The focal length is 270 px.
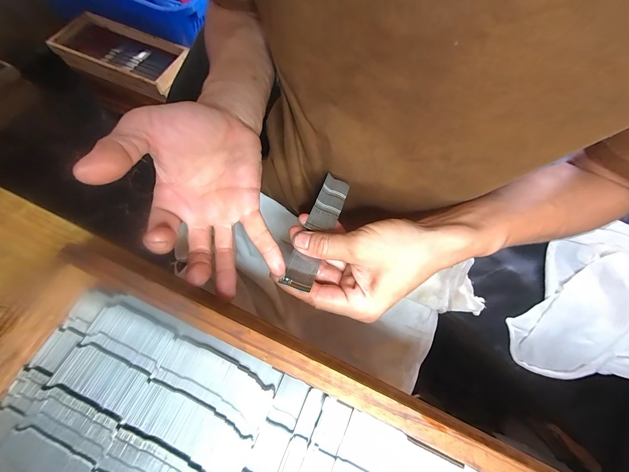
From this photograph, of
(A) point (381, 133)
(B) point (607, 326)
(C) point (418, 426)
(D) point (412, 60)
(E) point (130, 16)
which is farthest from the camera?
(E) point (130, 16)

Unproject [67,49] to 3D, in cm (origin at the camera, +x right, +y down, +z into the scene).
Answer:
(-91.0, -68.6, 100.4)

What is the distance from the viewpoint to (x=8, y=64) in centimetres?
115.1

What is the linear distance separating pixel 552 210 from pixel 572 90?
119mm

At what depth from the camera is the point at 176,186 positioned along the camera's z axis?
225 mm

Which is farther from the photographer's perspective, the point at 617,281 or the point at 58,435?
the point at 617,281

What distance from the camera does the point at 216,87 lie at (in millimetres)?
256

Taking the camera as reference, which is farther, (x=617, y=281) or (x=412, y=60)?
(x=617, y=281)

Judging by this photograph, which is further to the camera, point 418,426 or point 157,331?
point 157,331

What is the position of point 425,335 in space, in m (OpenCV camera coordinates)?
(0.182, 0.163, 0.448)

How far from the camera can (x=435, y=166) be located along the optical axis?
27.2 centimetres

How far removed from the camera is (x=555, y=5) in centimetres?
14.9

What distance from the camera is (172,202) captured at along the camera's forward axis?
22.3 centimetres

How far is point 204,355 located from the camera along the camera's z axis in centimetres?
16.6

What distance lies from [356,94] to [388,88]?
0.106ft

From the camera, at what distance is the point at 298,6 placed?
0.698 ft

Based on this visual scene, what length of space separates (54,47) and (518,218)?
150.2cm

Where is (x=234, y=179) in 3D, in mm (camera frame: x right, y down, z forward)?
(-68, -48, 232)

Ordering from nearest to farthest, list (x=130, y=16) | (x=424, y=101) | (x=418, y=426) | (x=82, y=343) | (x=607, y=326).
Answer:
(x=418, y=426)
(x=82, y=343)
(x=424, y=101)
(x=607, y=326)
(x=130, y=16)

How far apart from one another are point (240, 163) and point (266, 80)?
14.0 cm

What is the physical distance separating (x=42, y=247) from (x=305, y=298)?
0.226m

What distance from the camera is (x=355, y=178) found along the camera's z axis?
32.3 cm

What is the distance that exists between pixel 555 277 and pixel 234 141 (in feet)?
2.412
